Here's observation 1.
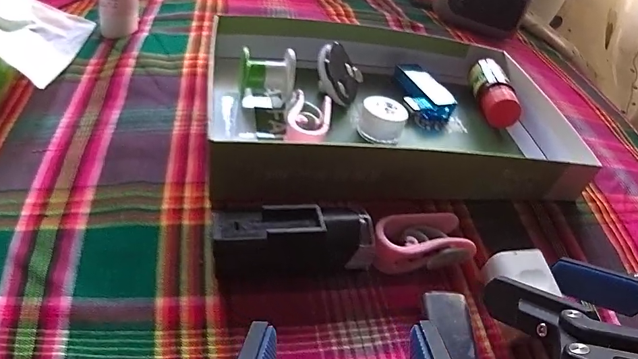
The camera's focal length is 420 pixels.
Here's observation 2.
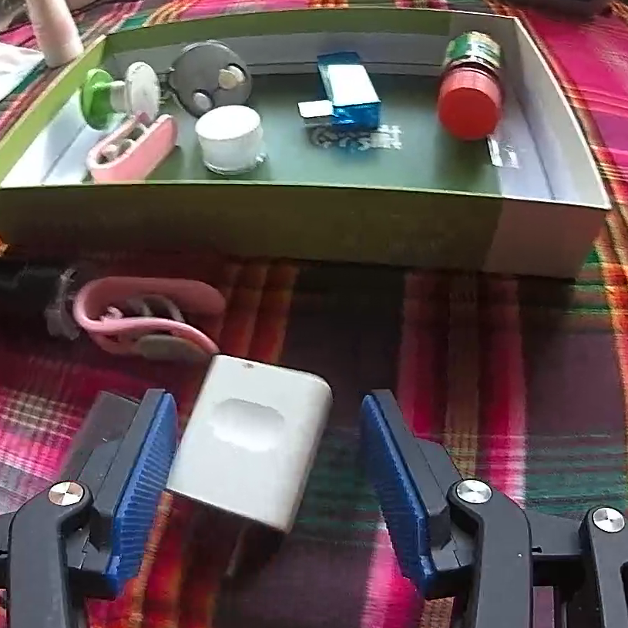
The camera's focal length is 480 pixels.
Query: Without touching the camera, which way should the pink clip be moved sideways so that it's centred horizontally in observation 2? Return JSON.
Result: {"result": "right"}
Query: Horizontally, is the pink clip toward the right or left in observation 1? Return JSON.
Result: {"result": "right"}
